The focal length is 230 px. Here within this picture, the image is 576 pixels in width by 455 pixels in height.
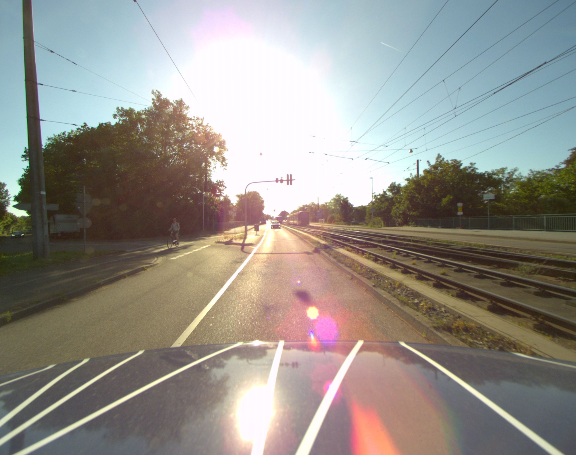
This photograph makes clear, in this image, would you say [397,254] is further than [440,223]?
No

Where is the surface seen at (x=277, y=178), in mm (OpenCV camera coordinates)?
(-1094, -4883, 23295)

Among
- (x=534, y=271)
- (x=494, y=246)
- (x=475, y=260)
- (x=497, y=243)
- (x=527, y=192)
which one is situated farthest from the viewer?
(x=527, y=192)

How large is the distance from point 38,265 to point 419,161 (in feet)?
148

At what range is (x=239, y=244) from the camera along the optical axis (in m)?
15.2

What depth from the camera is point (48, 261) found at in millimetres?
9821

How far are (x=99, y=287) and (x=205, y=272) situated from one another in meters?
2.78

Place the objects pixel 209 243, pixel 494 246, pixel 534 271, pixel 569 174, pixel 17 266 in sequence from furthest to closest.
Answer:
1. pixel 569 174
2. pixel 209 243
3. pixel 494 246
4. pixel 17 266
5. pixel 534 271

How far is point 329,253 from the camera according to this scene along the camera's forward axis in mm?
10281

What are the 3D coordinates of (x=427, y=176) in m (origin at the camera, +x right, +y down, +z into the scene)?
(20.29, -7.41, 34.53)

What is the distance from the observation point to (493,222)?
90.5 feet

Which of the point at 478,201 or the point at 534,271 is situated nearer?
the point at 534,271

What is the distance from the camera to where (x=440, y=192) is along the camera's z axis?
30.7 meters

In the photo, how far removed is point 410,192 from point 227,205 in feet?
102

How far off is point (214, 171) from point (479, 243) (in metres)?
34.7

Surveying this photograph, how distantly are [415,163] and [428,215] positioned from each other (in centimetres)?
1036

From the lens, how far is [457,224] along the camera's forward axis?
30.5 m

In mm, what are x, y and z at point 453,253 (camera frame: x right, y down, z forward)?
(6281, 990, 9092)

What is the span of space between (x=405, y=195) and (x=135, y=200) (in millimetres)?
36785

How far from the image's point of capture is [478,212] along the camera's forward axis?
93.5ft

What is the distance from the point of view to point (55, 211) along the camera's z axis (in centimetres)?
1136

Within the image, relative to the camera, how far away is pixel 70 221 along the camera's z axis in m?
33.3

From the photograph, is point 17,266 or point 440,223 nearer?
point 17,266
